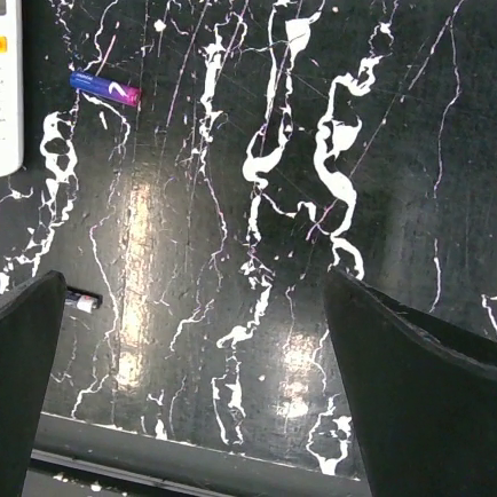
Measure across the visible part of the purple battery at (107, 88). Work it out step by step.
Real size ~ 4.4 cm
Edges: (70, 78), (139, 98)
Size in pixels = sqrt((139 - 70)**2 + (98 - 78)**2) = 72 px
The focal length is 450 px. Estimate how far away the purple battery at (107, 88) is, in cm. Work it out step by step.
Depth = focal length * real size / size in pixels = 450 * 4.4 / 72 = 27.5 cm
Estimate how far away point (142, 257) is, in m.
0.279
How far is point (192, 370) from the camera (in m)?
0.280
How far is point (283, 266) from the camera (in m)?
0.262
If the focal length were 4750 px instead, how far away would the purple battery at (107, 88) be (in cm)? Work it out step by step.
Depth = focal length * real size / size in pixels = 4750 * 4.4 / 72 = 290.3 cm
